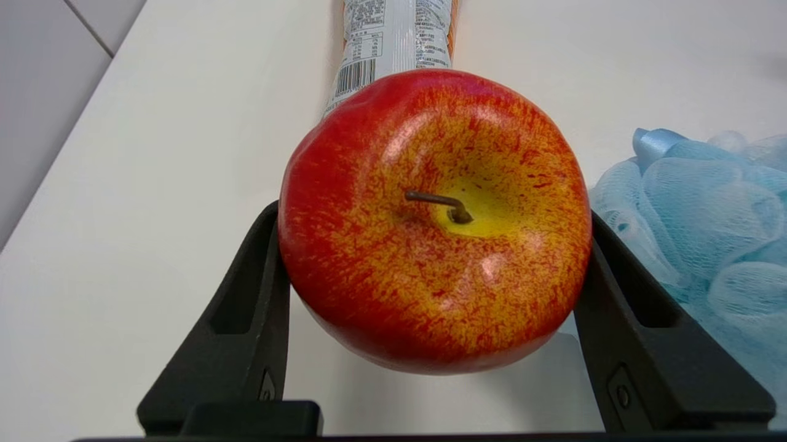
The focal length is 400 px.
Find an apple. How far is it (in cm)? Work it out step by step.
Pixel: (433, 221)
Endpoints: (434, 69), (434, 369)
Size in the image = 369 - 69 = 300 px
Real size: about 6.7 cm
Distance = focal length * real size / size in the image = 400 * 6.7 / 300 = 8.9 cm
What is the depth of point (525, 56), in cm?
30.1
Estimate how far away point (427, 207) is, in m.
0.084
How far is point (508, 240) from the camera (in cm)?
8.5
